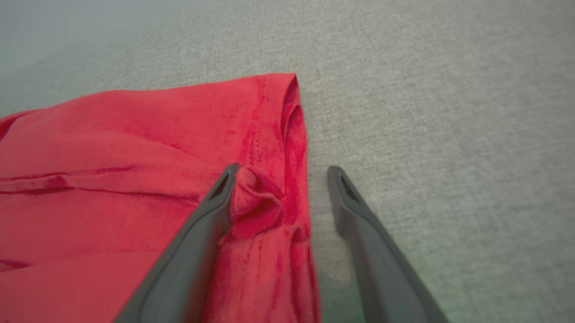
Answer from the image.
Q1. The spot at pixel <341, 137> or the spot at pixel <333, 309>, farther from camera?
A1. the spot at pixel <341, 137>

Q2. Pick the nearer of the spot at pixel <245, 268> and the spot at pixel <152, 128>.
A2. the spot at pixel <245, 268>

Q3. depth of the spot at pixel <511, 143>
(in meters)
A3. approx. 0.088 m

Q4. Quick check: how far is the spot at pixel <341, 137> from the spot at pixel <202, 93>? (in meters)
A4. approx. 0.081 m

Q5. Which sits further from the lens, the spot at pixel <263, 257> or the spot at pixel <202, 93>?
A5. the spot at pixel <202, 93>

